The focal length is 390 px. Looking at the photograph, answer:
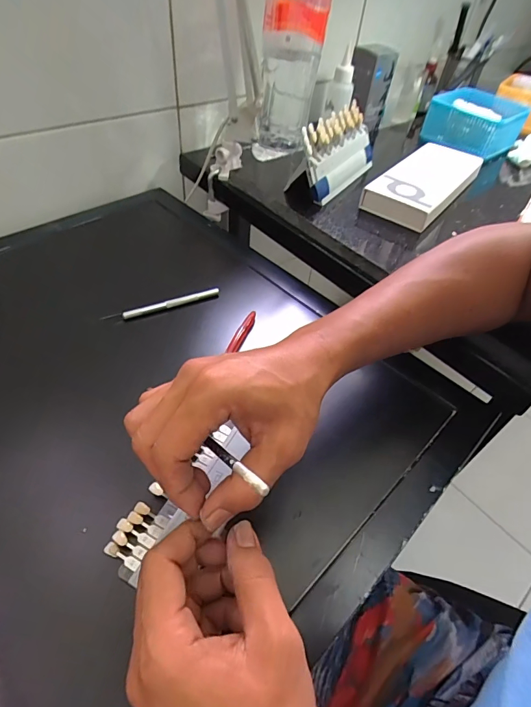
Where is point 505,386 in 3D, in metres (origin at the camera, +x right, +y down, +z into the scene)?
(0.229, 0.032, 0.378)

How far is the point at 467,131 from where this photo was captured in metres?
0.637

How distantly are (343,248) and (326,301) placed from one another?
7.0cm

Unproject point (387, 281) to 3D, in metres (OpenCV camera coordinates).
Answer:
(0.102, -0.060, 0.329)

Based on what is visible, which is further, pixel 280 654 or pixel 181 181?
pixel 181 181

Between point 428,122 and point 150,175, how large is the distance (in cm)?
46.9

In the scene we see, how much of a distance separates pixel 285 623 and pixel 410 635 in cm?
24.8

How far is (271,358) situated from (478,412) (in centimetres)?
25.3

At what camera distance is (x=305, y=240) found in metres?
0.501

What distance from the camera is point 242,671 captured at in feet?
0.633

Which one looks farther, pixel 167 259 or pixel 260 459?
pixel 167 259

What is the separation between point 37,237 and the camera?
1.769 ft

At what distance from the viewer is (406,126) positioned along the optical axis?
2.610 feet

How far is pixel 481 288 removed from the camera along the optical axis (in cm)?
32.2

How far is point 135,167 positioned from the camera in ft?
2.111

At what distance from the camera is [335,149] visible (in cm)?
52.6

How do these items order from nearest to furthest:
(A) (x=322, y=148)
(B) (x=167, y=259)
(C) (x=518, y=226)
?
(C) (x=518, y=226) → (A) (x=322, y=148) → (B) (x=167, y=259)

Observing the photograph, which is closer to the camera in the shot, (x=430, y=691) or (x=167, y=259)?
(x=430, y=691)

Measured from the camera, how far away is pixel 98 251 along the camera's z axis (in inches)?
21.52

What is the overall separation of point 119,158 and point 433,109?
1.711 feet

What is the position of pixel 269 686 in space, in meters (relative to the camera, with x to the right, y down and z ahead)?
(0.002, 0.158, 0.187)

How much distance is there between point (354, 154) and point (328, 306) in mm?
239

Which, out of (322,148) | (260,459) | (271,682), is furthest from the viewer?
(322,148)
